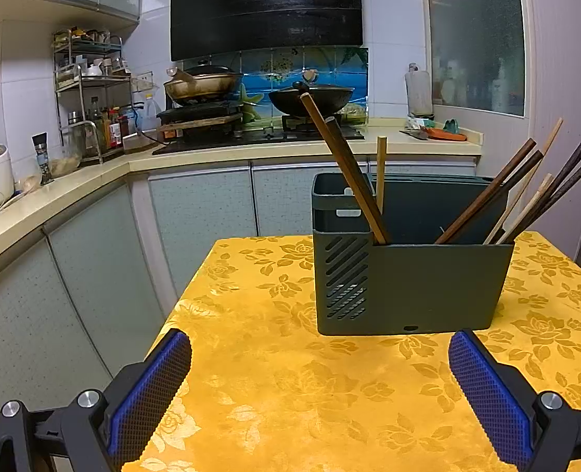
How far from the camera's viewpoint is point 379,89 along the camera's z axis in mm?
1369

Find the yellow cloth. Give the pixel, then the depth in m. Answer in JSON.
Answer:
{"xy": [319, 419], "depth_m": 0.246}

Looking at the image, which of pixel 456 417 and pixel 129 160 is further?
pixel 129 160

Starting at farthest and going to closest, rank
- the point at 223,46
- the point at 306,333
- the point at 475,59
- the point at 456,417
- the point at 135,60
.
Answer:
the point at 135,60
the point at 223,46
the point at 475,59
the point at 306,333
the point at 456,417

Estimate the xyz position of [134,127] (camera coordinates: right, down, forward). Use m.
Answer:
(-0.717, -0.495, 1.280)

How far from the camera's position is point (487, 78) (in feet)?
2.675

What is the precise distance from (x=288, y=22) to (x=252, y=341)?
4.284ft

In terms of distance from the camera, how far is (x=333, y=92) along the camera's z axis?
1046 millimetres

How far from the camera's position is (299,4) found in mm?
1111

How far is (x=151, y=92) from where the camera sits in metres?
1.385

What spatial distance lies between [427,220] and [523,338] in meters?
0.190

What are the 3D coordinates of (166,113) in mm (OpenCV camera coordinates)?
(-459, -449, 1055)

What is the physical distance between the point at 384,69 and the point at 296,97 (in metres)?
0.598

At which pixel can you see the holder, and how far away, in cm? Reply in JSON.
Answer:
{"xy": [415, 286], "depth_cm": 30.4}

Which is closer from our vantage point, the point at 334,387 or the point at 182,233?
the point at 334,387

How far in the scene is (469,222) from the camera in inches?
10.36

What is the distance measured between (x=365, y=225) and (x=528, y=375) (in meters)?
0.238

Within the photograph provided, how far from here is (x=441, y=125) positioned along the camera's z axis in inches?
48.09

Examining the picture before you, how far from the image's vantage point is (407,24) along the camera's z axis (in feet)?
3.993
